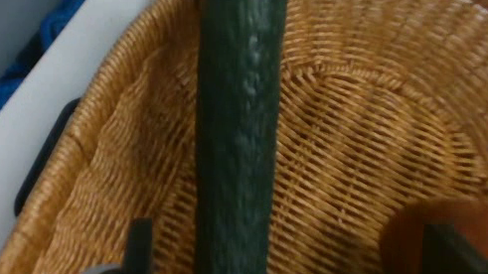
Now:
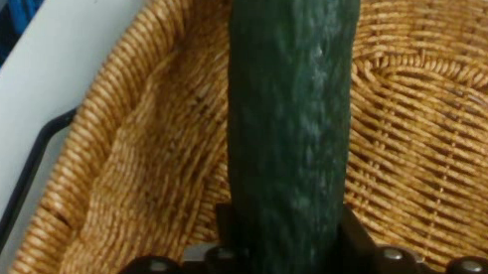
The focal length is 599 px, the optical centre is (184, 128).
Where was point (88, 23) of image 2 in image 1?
[103, 37]
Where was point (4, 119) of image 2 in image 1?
[34, 103]
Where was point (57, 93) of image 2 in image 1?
[75, 87]
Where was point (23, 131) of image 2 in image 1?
[48, 113]
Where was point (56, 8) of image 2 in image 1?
[79, 25]
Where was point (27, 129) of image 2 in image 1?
[51, 112]
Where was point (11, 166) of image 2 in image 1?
[37, 138]
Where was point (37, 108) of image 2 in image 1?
[60, 97]
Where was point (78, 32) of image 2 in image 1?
[94, 43]
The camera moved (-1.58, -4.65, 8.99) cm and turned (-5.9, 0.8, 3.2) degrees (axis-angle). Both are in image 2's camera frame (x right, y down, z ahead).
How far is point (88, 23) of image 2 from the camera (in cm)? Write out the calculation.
Same point in image 1: (103, 37)
Lens distortion: small
With the camera's turn undone = (103, 37) rotated by (5.9, -0.8, -3.2) degrees = (86, -23)
Parallax in y = -23 - 23 = -46 px
Pixels from centre = -23 - 128 = -151 px
Depth = (focal length · move down - pixels from centre · move ahead) / parallax = (599 · (-4.65) - (-151) · 8.99) / (-46) = (-2785.35 - (-1357.49)) / (-46) = -1427.86 / (-46) = 31.0 cm
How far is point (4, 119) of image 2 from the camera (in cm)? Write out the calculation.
Same point in image 1: (34, 103)
Lens distortion: small
With the camera's turn undone = (34, 103) rotated by (5.9, -0.8, -3.2) degrees = (21, 49)
Parallax in y = 49 - 119 = -70 px
Pixels from centre = 49 - 128 = -79 px
Depth = (focal length · move down - pixels from centre · move ahead) / parallax = (599 · (-4.65) - (-79) · 8.99) / (-70) = (-2785.35 - (-710.21)) / (-70) = -2075.14 / (-70) = 29.6 cm
